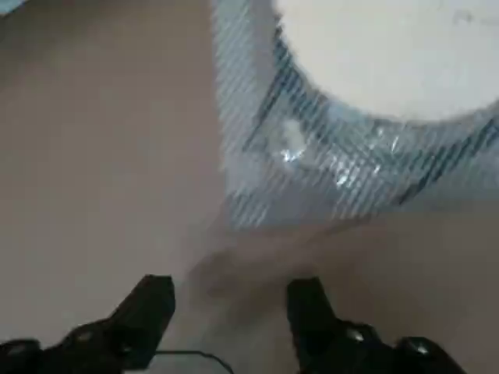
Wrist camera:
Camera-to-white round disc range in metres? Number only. 0.084
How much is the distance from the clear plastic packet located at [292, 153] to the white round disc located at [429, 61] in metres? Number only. 0.046
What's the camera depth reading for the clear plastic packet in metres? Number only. 0.088
